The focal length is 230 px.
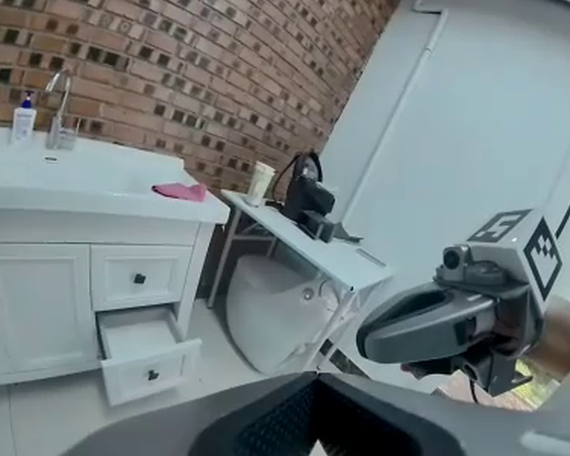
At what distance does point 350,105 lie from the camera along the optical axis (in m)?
1.550

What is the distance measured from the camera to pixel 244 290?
1.156 m

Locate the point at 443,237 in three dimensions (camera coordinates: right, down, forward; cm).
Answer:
(84.1, 2.9, 105.0)

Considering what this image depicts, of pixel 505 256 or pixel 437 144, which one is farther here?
pixel 437 144

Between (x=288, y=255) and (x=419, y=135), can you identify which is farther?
(x=288, y=255)

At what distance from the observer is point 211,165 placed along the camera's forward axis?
3.890 feet

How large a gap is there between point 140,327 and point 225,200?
2.672ft

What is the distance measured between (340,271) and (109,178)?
0.806 m

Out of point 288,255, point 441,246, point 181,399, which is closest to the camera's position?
point 181,399

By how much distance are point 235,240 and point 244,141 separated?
22.91 inches

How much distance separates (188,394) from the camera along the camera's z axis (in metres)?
0.843

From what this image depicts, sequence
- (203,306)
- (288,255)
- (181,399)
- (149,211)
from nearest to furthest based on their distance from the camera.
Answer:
(149,211) < (181,399) < (203,306) < (288,255)

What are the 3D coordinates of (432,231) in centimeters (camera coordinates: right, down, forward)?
(80.0, -0.1, 109.4)

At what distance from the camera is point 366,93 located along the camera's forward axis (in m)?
1.477

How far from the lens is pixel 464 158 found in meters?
1.017

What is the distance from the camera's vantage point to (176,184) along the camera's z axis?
791mm

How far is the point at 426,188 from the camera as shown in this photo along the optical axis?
1.144m

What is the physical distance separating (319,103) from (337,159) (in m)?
0.397

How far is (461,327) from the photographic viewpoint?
11.8 cm

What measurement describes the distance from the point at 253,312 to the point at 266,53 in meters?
1.321

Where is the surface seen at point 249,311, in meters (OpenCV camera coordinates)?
(-0.188, 0.420, 1.109)

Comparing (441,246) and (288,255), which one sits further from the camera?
(288,255)

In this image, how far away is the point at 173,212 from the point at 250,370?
0.973 metres
